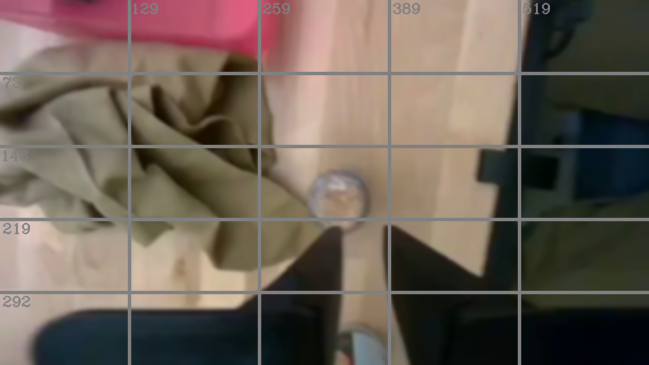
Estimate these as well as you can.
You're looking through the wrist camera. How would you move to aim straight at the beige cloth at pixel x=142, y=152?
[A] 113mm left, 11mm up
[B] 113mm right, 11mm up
[A] 113mm left, 11mm up
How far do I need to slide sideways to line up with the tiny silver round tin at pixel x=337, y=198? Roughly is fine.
4mm left
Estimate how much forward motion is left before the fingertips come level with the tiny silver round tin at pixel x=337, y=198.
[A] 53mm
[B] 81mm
[B] 81mm
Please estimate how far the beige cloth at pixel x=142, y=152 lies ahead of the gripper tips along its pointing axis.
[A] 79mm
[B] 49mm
[A] 79mm
